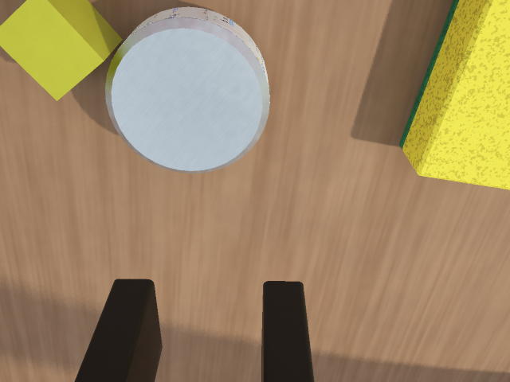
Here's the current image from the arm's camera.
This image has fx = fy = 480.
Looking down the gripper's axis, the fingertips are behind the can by 6.1 in.
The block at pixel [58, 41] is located 6.7 in from the end effector's fingertips.
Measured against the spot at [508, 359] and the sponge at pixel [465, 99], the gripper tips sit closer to the sponge at pixel [465, 99].
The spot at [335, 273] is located 10.1 in from the end effector's fingertips.
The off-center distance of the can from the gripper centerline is 1.0 in left.
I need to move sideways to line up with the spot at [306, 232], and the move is 1.7 in right.
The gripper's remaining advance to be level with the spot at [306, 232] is 7.6 in.
